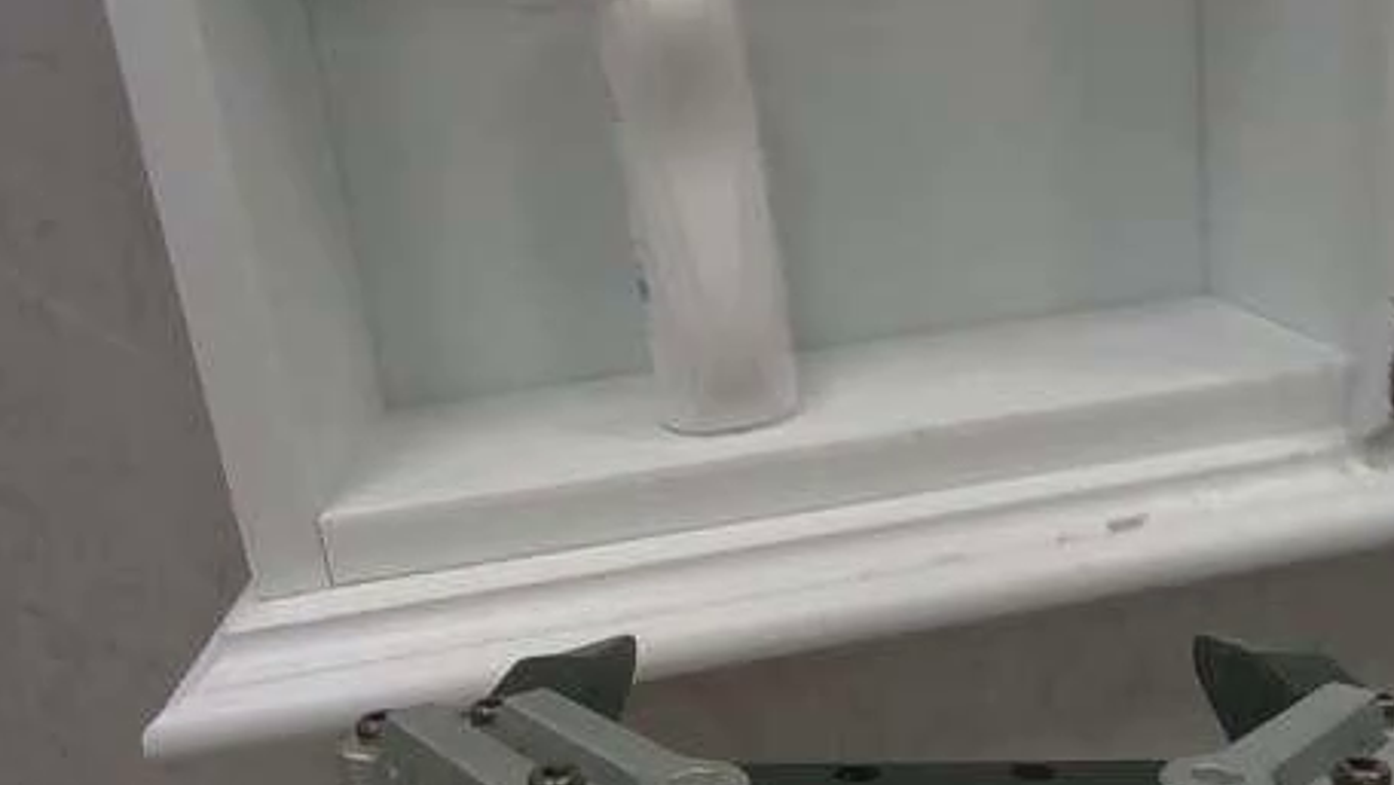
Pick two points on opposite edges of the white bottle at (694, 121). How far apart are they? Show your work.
Real span ≈ 3.3 cm
Opposite edges: (616, 133), (755, 112)
Apparent span = √((755 − 616)² + (133 − 112)²) = 141 px
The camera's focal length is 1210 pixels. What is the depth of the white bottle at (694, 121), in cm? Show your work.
Distance = focal length × real span / apparent span = 1210 × 3.3 / 141 = 28.3 cm
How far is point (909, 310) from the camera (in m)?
0.39
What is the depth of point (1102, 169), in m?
0.39
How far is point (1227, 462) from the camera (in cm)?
30.8
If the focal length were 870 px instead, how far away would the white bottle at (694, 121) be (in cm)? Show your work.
Distance = focal length × real span / apparent span = 870 × 3.3 / 141 = 20.4 cm
